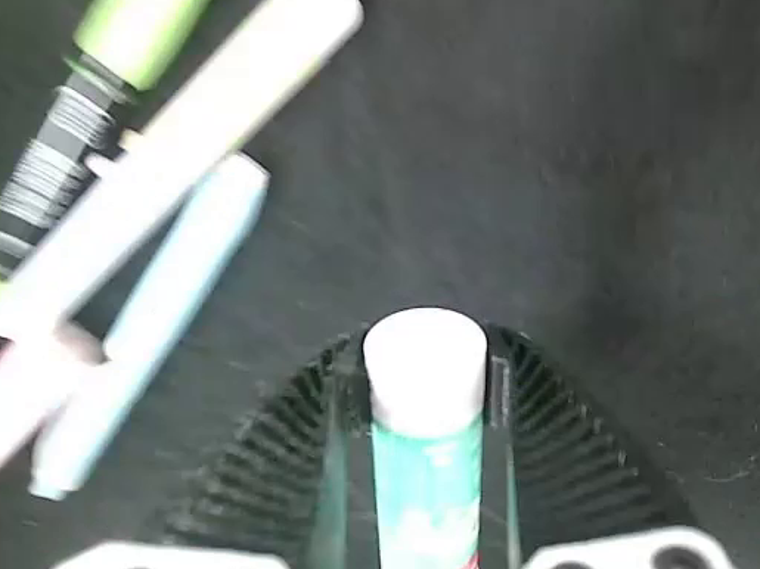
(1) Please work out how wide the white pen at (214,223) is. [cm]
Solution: About 1.8 cm
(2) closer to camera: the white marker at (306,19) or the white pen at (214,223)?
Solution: The white marker
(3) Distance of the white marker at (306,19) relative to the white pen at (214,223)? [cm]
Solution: About 6.0 cm
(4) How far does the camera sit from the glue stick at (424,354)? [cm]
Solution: About 12.4 cm
